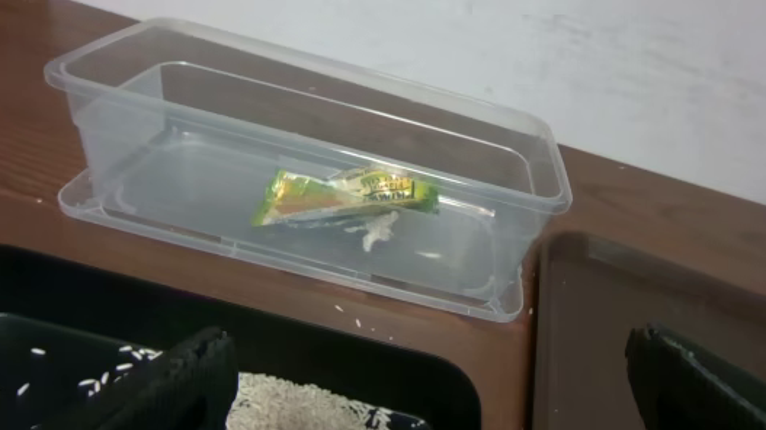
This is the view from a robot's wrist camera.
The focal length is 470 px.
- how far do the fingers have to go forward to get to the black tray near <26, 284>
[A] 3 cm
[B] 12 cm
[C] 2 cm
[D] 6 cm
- [B] 12 cm
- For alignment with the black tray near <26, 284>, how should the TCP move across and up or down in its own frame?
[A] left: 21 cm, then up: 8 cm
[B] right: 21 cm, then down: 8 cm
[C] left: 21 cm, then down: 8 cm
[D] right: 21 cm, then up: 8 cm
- [C] left: 21 cm, then down: 8 cm
